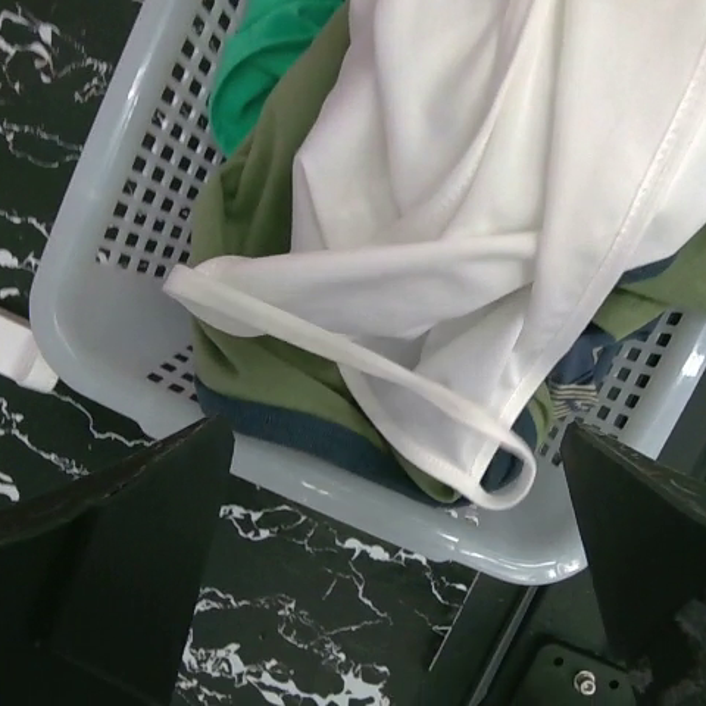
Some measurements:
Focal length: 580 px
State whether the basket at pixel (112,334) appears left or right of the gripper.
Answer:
left
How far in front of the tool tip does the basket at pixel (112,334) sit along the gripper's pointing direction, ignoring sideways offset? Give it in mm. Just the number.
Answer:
86
